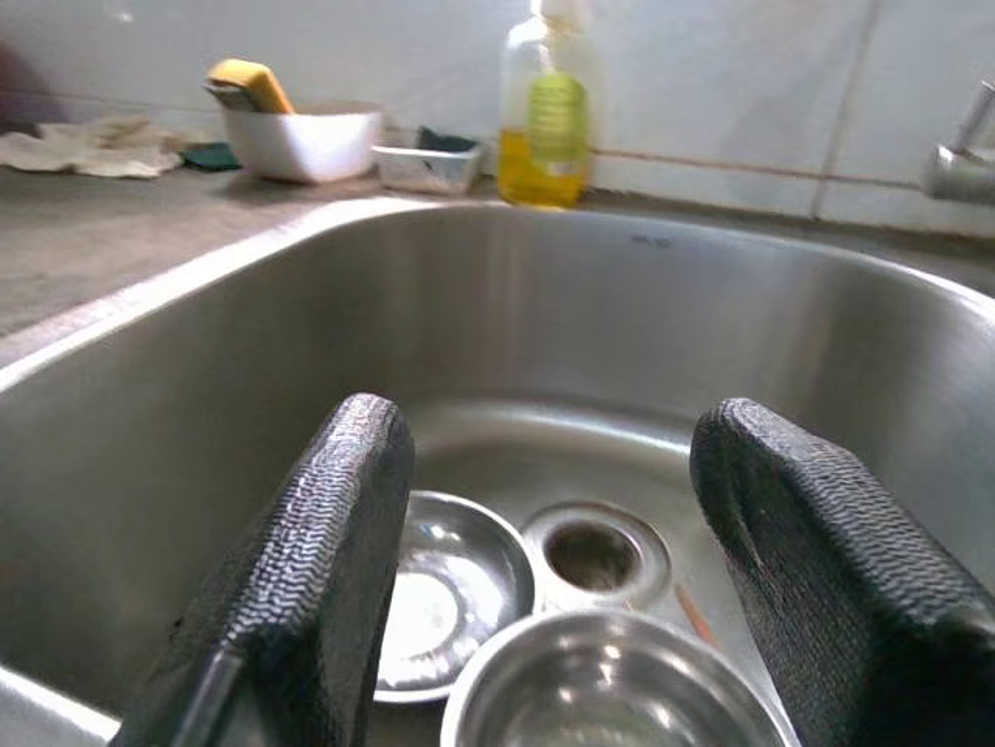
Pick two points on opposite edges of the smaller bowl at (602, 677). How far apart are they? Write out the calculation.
Real span ≈ 13.9 cm
Opposite edges: (459, 677), (743, 677)
Span in the image = 743 − 459 = 284 px
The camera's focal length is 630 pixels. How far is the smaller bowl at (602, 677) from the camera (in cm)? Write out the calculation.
Distance = focal length × real span / span in the image = 630 × 13.9 / 284 = 30.8 cm
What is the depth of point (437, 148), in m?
0.51
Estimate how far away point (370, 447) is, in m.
0.08
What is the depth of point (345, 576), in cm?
6.4
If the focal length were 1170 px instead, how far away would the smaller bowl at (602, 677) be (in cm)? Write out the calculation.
Distance = focal length × real span / span in the image = 1170 × 13.9 / 284 = 57.3 cm
